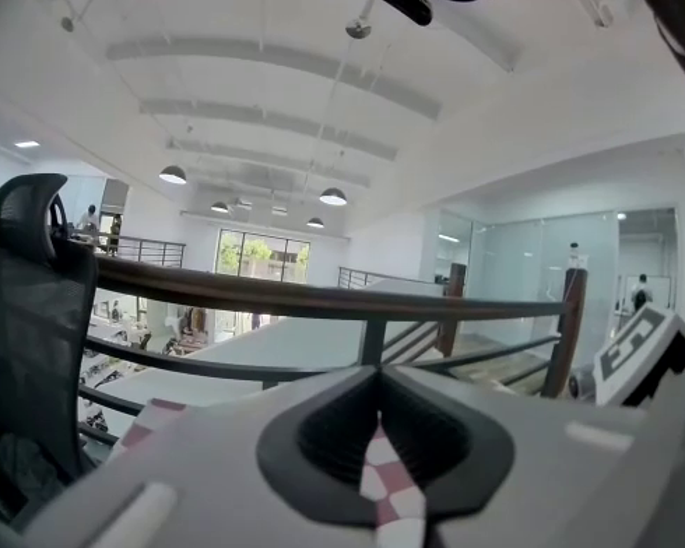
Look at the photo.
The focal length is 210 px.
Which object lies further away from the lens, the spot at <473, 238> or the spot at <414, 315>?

spot at <473, 238>

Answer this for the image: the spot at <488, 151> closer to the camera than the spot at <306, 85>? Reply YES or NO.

YES

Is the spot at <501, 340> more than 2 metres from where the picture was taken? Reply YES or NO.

YES

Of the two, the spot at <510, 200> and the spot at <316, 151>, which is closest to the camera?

spot at <510, 200>

